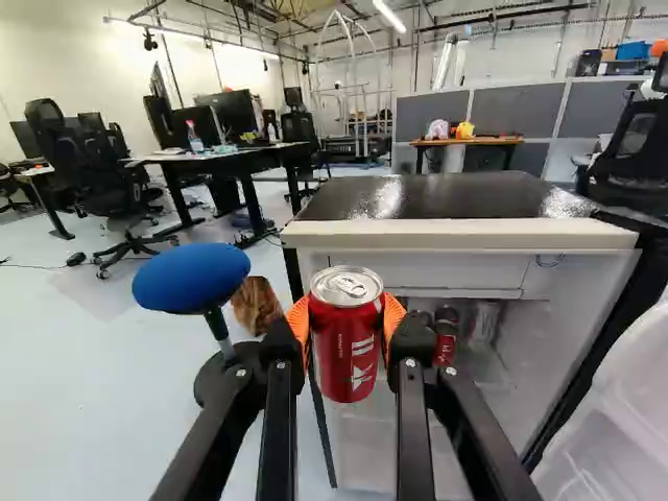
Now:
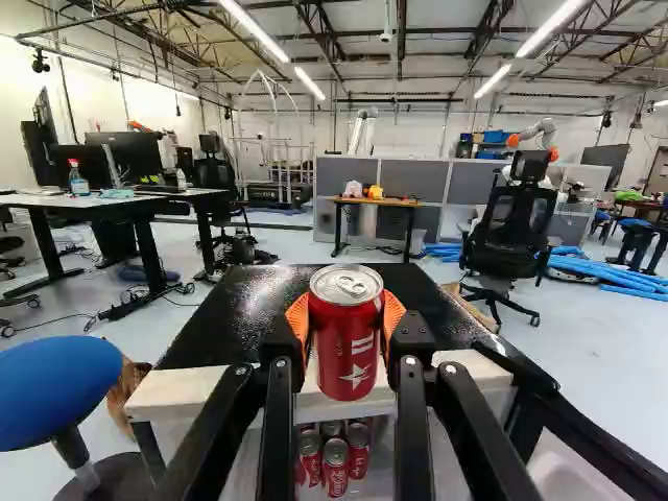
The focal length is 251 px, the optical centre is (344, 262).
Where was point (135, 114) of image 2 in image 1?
[226, 80]
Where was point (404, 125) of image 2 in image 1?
[505, 48]
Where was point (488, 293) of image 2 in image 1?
hidden
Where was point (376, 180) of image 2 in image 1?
[466, 115]
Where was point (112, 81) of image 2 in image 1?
[205, 50]
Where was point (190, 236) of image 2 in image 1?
[280, 191]
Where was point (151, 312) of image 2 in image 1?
[257, 249]
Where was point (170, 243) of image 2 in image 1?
[265, 197]
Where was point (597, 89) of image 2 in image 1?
out of view
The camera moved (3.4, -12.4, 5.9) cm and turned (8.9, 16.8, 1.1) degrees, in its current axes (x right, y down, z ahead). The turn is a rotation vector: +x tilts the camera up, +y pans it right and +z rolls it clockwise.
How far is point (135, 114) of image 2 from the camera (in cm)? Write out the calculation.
Same point in image 1: (226, 80)
Lens distortion: small
Corrected for the turn = (226, 80) rotated by (-8.9, -16.8, -1.1) degrees = (134, 108)
Parallax in y = 108 - 114 = -6 px, too small to triangulate
Estimated depth ≈ 630.9 cm
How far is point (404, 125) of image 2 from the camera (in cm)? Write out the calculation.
Same point in image 1: (505, 48)
Lens distortion: small
Corrected for the turn = (505, 48) rotated by (-8.9, -16.8, -1.1) degrees = (402, 125)
Parallax in x = 402 - 404 = -2 px, too small to triangulate
Estimated depth ≈ 710.3 cm
